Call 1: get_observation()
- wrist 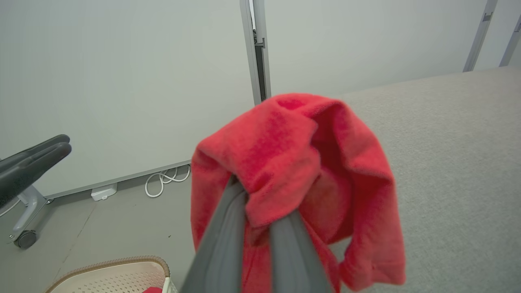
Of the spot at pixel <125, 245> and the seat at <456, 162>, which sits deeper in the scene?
spot at pixel <125, 245>
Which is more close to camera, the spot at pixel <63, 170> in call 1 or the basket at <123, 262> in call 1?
basket at <123, 262> in call 1
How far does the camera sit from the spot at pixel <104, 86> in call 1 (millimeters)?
636
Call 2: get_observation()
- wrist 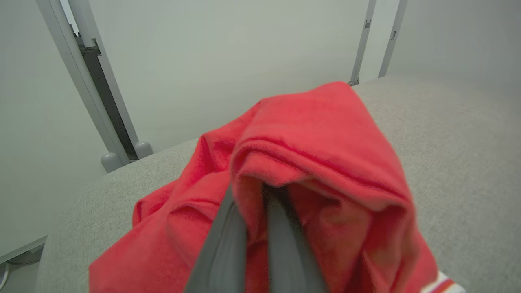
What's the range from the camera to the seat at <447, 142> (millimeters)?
293
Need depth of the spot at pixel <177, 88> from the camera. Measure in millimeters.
524
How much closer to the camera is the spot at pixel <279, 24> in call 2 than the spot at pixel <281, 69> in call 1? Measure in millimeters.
134
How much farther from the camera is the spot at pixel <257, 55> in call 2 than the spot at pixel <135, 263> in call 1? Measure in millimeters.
191
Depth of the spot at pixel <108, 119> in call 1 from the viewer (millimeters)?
690
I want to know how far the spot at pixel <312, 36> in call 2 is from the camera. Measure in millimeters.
725
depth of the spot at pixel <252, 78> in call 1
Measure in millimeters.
746
